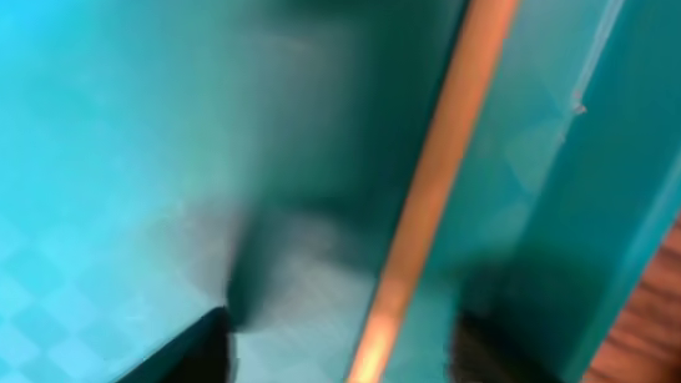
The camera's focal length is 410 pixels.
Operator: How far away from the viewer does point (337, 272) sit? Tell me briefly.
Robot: Somewhere near 93 millimetres.
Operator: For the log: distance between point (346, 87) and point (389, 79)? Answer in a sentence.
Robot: That's roughly 8 millimetres.
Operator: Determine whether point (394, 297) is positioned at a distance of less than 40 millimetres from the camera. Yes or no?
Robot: no
